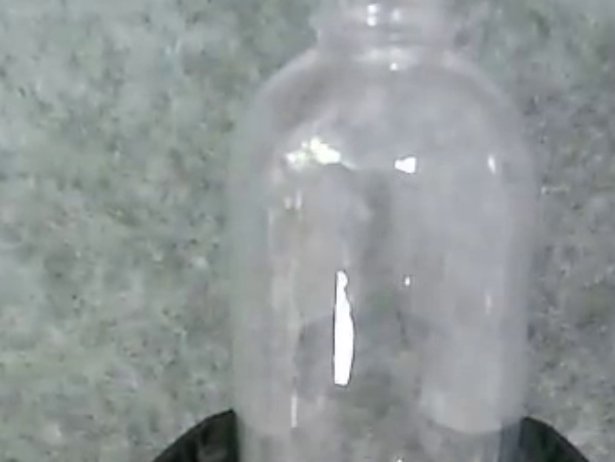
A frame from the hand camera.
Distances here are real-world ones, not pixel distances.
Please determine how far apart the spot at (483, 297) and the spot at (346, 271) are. Roughly 0.025 m
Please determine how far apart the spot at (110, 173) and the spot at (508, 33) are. Roughly 0.075 m
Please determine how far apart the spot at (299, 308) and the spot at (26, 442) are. Roughly 0.058 m
